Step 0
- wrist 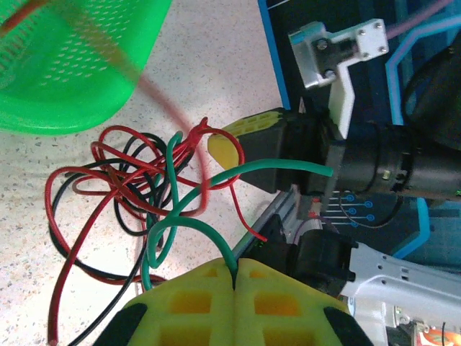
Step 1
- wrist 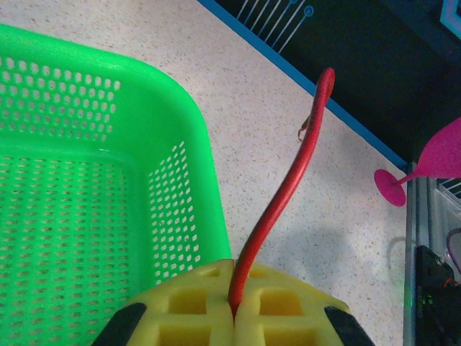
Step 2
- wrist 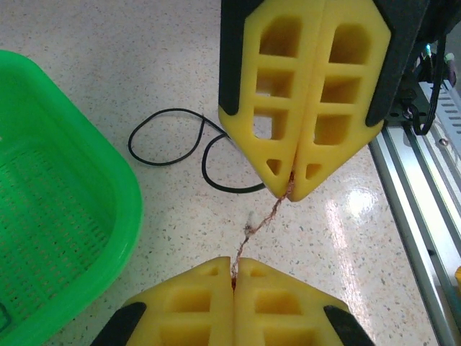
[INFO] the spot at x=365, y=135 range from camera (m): 0.09
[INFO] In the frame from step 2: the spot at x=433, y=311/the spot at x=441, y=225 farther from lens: spot at x=441, y=225
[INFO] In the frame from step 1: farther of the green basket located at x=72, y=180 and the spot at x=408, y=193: spot at x=408, y=193
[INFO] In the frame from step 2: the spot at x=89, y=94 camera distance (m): 0.36
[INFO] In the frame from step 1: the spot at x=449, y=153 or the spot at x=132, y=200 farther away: spot at x=449, y=153
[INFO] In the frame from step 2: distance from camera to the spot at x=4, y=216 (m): 0.27
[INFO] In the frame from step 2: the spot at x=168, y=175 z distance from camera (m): 0.31
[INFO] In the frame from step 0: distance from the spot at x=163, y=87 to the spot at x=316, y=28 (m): 0.21
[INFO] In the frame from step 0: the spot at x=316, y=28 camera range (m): 0.18
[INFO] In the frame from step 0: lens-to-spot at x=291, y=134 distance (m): 0.21
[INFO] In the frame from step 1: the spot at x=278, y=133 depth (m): 0.43
